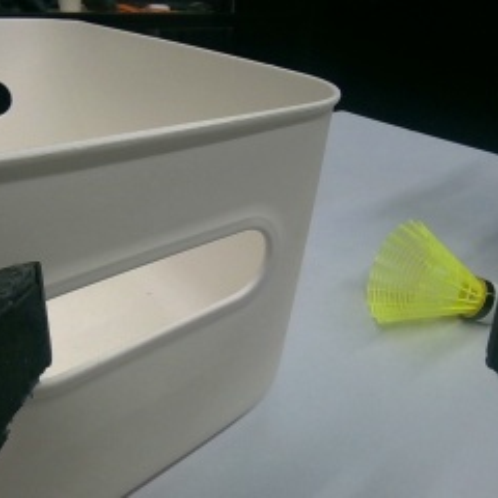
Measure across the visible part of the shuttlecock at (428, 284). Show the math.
Real span ≈ 5.6 cm
Edge pixels: (394, 324), (454, 255)
Span in the image = √((454 - 394)² + (324 - 255)²) = 91 px
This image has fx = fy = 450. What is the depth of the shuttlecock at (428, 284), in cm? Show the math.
Distance = focal length · real span / span in the image = 450 · 5.6 / 91 = 27.7 cm
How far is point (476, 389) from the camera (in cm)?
24.2
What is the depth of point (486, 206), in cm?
44.7
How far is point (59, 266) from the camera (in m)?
0.108
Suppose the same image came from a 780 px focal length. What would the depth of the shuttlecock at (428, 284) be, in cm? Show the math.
Distance = focal length · real span / span in the image = 780 · 5.6 / 91 = 48.0 cm
